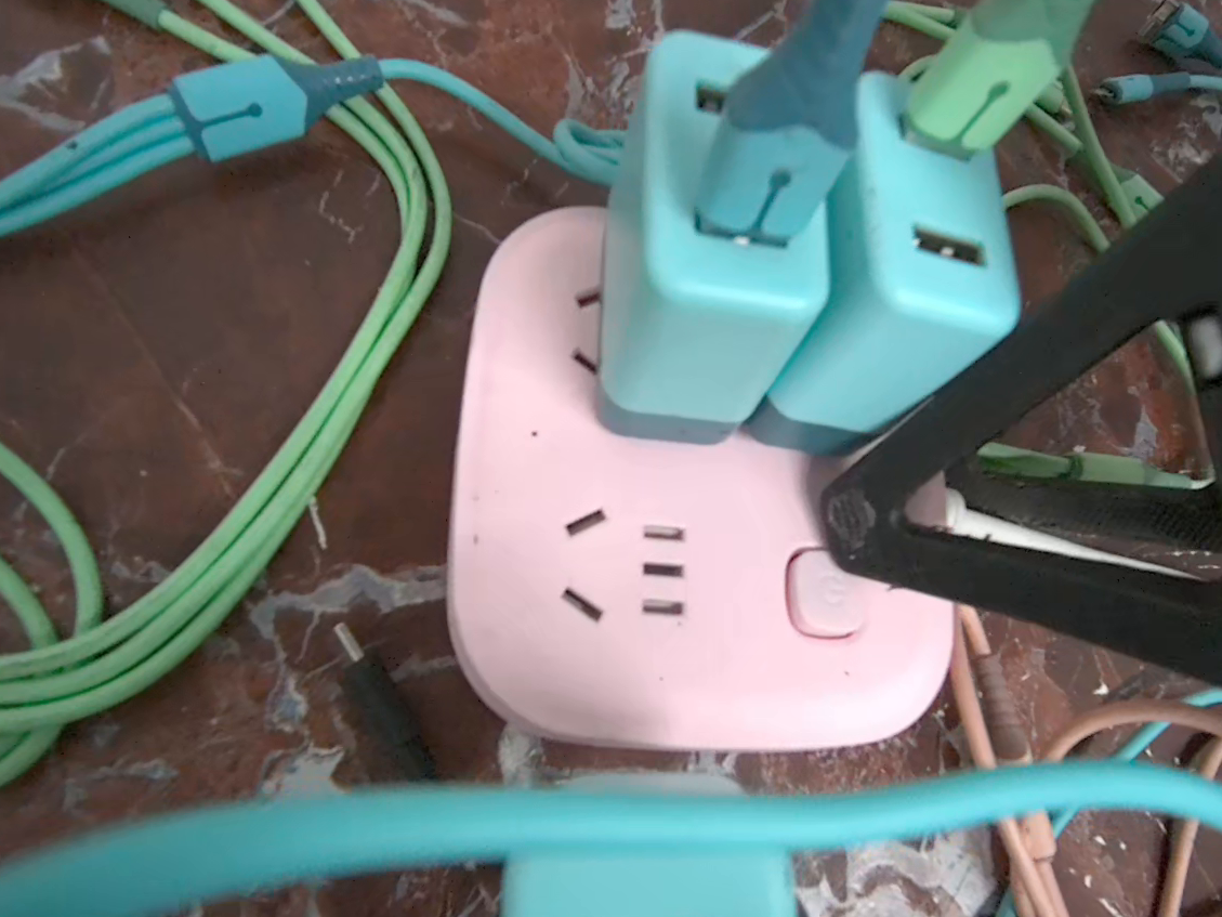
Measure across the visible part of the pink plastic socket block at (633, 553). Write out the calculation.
Actual span ~ 8.7 cm
Endpoints: (466, 370), (809, 747)
Apparent span = sqrt((809 - 466)**2 + (747 - 370)**2) = 510 px
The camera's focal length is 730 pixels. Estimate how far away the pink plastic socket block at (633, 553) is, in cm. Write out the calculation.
Distance from the camera = focal length * actual span / apparent span = 730 * 8.7 / 510 = 12.5 cm
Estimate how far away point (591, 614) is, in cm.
12.3
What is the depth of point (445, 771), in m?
0.138
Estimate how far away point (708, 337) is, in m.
0.100
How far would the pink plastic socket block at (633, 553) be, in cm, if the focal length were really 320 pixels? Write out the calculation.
Distance from the camera = focal length * actual span / apparent span = 320 * 8.7 / 510 = 5.5 cm
